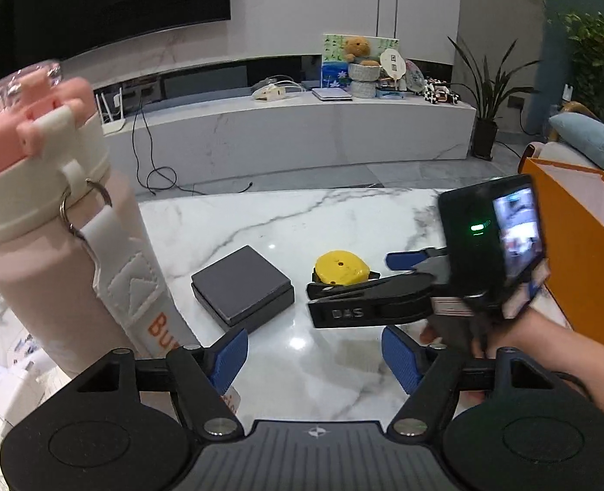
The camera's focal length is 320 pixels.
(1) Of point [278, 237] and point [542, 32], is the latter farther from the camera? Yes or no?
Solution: Yes
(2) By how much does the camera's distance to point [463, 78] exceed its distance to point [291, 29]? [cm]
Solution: 24.3cm
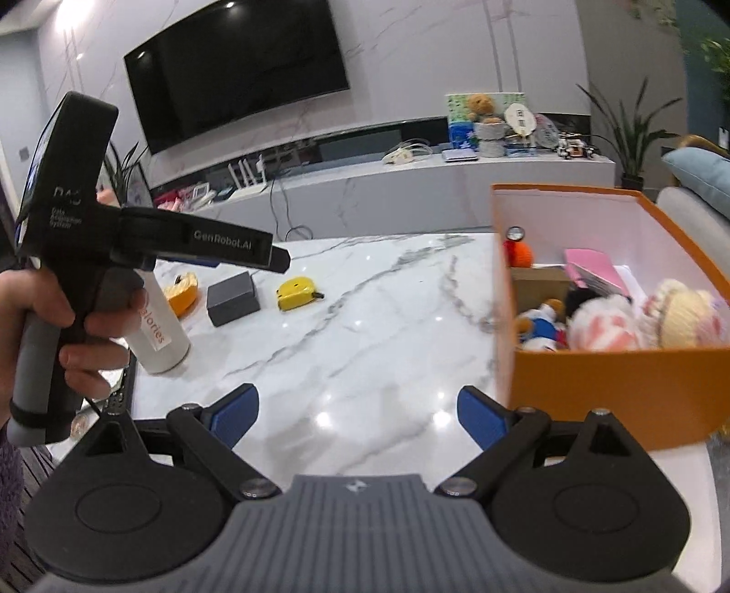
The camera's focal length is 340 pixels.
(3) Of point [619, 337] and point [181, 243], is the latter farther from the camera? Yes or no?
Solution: No
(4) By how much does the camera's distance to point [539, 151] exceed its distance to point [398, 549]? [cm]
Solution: 120.3cm
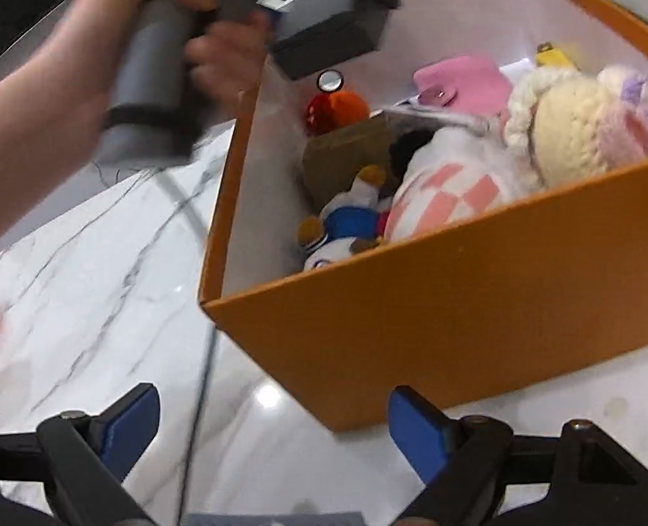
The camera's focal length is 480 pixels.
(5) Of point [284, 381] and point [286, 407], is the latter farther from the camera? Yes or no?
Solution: Yes
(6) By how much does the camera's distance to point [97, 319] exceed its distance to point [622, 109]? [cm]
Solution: 25.5cm
